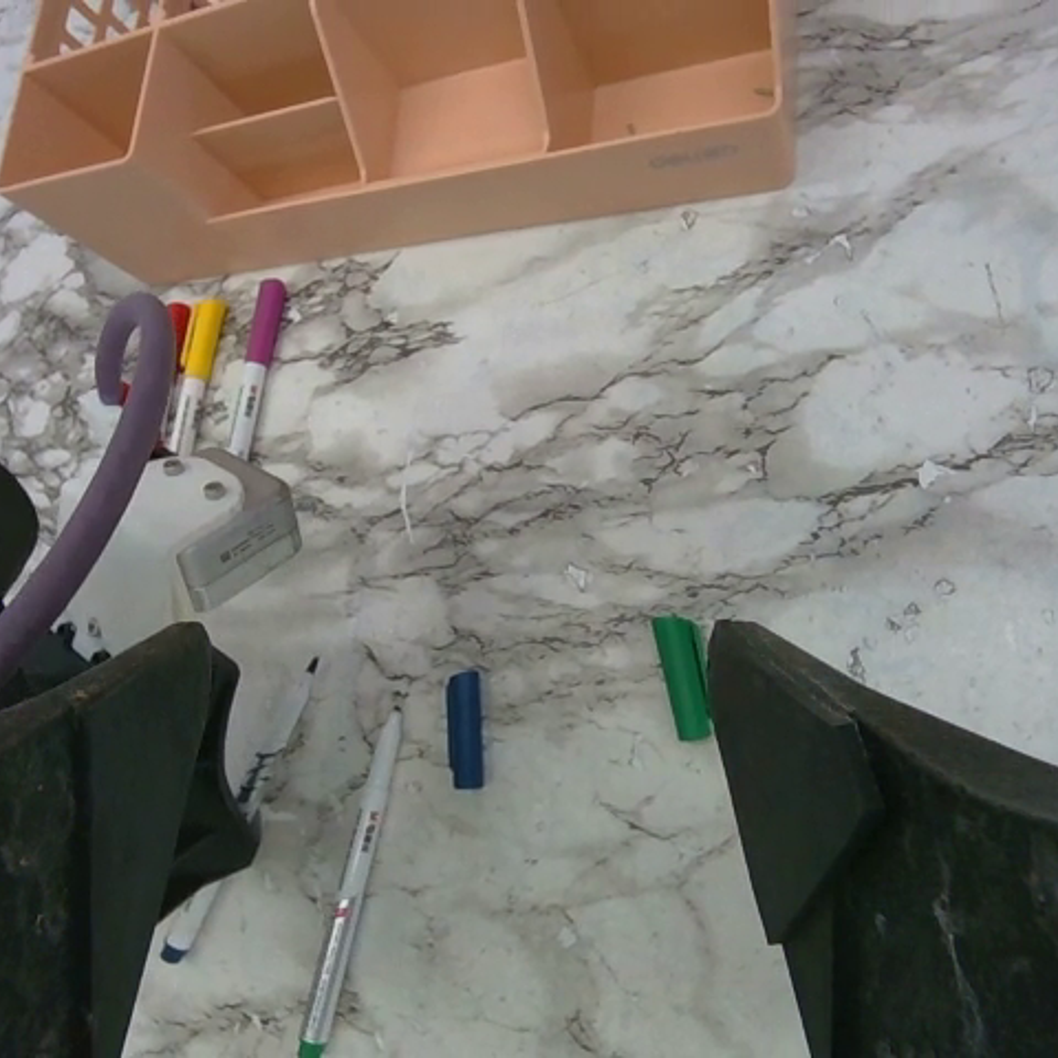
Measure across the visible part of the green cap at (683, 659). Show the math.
Physical size ≈ 4.1 cm
Endpoints: (673, 616), (702, 738)
Apparent size = √((702 − 673)² + (738 − 616)²) = 125 px
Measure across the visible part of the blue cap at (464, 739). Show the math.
Physical size ≈ 4.0 cm
Endpoints: (462, 673), (467, 788)
Apparent size = √((467 − 462)² + (788 − 673)²) = 115 px
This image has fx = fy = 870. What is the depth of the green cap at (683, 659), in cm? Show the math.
Distance = focal length × physical size / apparent size = 870 × 4.1 / 125 = 28.5 cm
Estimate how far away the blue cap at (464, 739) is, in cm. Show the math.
Distance = focal length × physical size / apparent size = 870 × 4.0 / 115 = 30.3 cm
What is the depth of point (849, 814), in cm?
9.1
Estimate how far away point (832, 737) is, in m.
0.10
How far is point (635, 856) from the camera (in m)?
0.29
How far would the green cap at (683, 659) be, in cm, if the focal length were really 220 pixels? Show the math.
Distance = focal length × physical size / apparent size = 220 × 4.1 / 125 = 7.2 cm
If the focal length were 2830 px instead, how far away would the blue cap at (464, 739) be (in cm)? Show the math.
Distance = focal length × physical size / apparent size = 2830 × 4.0 / 115 = 98.4 cm
